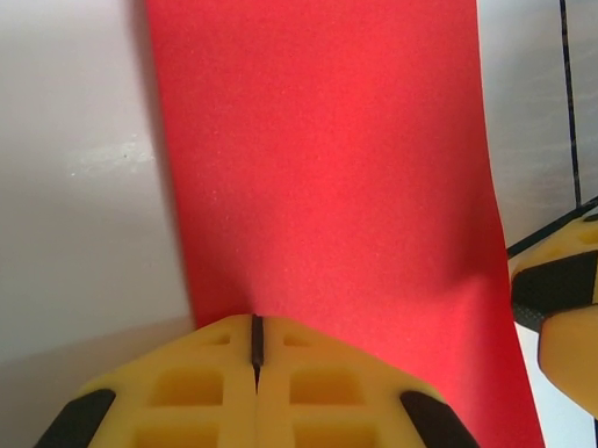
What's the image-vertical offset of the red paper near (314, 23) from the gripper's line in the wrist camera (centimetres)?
up 6 cm
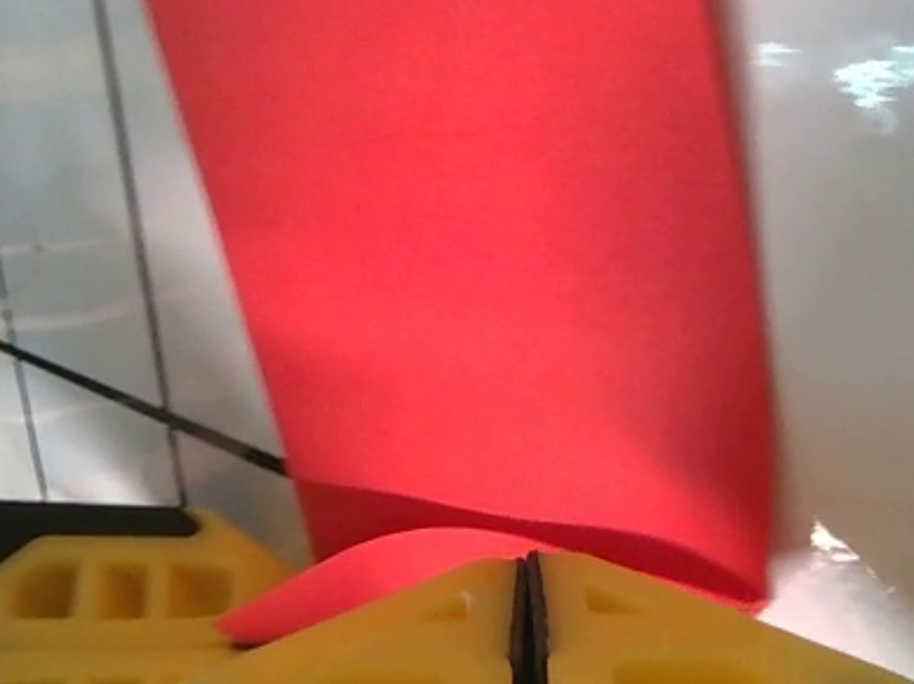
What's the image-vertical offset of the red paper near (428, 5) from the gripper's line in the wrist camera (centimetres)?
up 5 cm
